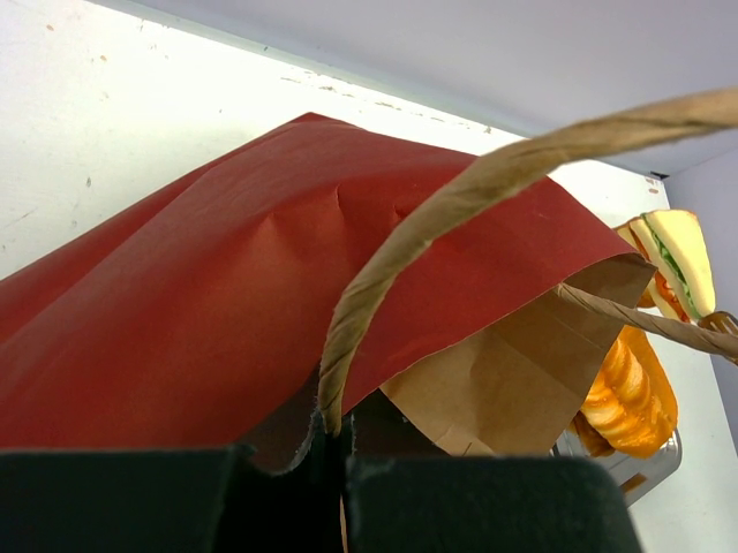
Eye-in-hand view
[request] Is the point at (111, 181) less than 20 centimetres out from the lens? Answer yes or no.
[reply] No.
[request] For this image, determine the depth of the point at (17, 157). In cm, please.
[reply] Approximately 30.9 centimetres.
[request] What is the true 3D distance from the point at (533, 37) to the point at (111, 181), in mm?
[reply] Approximately 434 millimetres.
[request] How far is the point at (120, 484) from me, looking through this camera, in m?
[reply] Approximately 0.035 metres.
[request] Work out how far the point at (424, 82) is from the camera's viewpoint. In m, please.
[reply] Approximately 0.533 metres.
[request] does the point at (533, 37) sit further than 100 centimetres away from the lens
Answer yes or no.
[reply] No.
